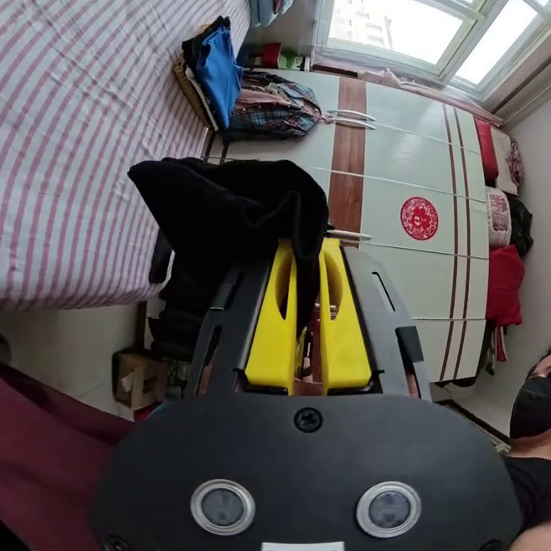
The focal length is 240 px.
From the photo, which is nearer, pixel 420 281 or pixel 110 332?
pixel 110 332

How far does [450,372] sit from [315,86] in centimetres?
268.1

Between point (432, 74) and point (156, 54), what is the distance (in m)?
2.910

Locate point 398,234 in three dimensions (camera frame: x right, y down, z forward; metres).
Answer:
(0.891, -0.276, 1.549)

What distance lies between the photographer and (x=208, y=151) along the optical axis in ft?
5.255

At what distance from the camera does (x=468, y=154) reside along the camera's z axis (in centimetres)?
151.7

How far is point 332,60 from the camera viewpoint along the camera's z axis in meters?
1.687

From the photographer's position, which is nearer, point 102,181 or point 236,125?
point 102,181

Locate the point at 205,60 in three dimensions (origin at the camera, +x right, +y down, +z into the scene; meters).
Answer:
(-0.230, -0.618, 0.494)

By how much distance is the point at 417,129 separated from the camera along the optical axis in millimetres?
1530

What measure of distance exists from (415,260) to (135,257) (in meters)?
1.711

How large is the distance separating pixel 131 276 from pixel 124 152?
1.082 ft

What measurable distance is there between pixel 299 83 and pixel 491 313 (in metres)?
2.656

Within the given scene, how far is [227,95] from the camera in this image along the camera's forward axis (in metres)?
0.712

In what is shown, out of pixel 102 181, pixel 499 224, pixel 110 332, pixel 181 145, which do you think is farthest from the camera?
pixel 499 224

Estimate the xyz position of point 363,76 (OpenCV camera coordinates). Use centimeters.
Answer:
(79.5, -181.4, 156.6)

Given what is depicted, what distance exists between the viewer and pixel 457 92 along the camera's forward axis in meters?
1.673

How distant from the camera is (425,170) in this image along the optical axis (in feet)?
5.018

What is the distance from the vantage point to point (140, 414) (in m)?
1.385

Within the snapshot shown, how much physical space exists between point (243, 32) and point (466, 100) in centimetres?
255.4

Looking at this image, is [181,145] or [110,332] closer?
[181,145]

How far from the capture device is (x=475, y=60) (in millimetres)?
1330

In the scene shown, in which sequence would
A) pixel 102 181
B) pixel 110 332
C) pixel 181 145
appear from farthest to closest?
1. pixel 110 332
2. pixel 181 145
3. pixel 102 181
